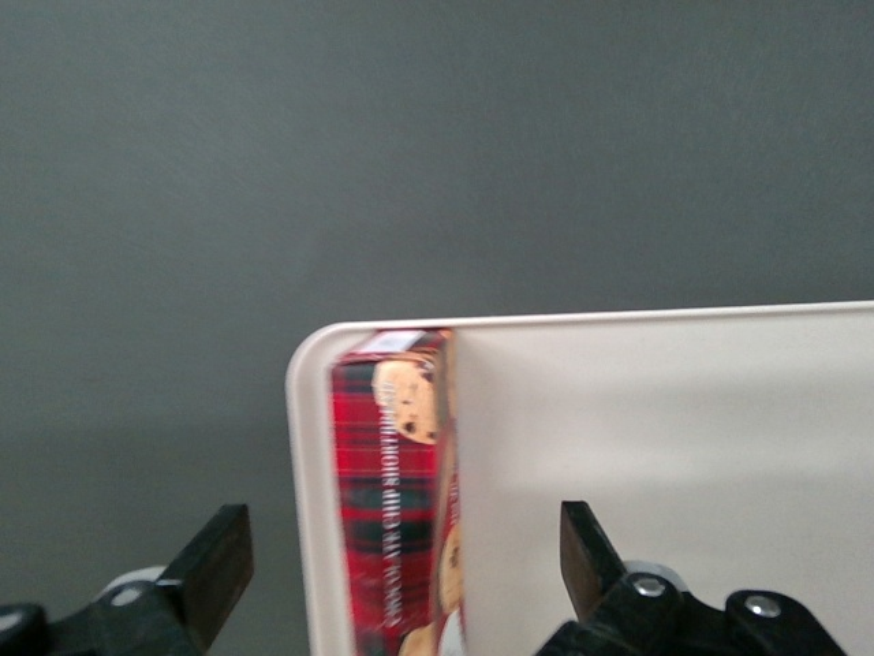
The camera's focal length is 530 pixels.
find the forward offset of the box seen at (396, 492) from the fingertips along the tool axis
0.019 metres
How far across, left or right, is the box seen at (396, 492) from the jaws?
left by 0.003 metres
